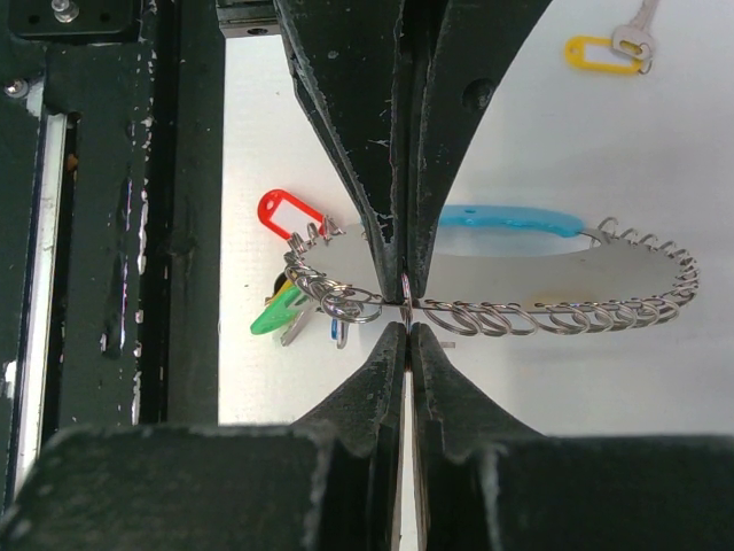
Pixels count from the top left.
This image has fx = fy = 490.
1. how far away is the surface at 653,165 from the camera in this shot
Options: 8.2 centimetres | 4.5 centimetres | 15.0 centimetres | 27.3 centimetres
27.3 centimetres
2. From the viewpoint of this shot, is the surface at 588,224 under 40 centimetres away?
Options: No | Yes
Yes
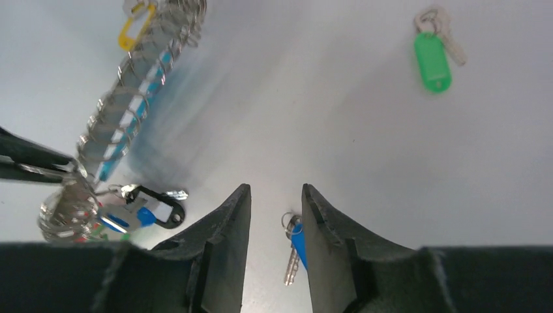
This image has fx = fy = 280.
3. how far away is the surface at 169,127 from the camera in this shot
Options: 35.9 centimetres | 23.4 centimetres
23.4 centimetres
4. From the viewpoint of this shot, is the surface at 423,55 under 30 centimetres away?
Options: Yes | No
Yes
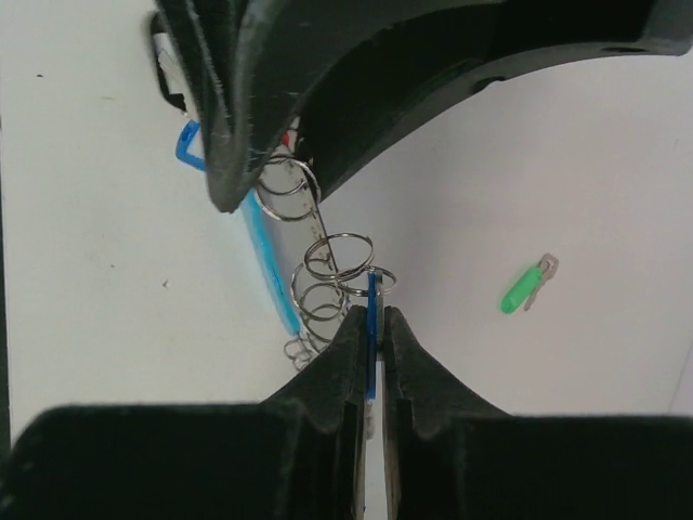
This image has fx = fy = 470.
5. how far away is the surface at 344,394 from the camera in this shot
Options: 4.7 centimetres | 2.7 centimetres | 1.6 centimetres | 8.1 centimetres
8.1 centimetres
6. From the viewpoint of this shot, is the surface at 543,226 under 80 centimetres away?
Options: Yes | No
Yes
